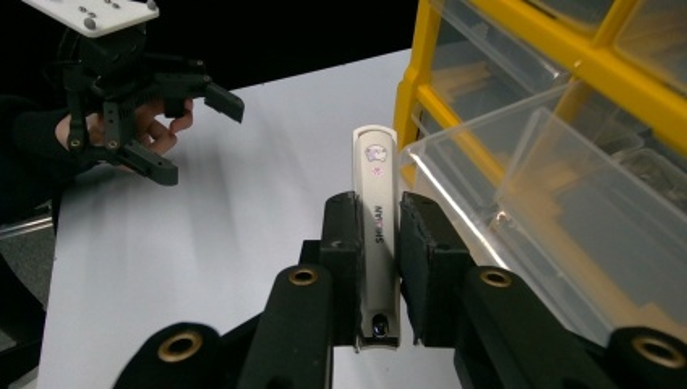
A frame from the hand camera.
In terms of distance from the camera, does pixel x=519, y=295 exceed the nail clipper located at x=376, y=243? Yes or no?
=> no
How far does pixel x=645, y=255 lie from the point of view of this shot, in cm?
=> approx. 14.9 cm
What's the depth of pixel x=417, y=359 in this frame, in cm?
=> approx. 28.0 cm
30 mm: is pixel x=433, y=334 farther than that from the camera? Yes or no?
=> yes
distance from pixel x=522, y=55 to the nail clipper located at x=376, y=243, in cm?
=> approx. 16.2 cm
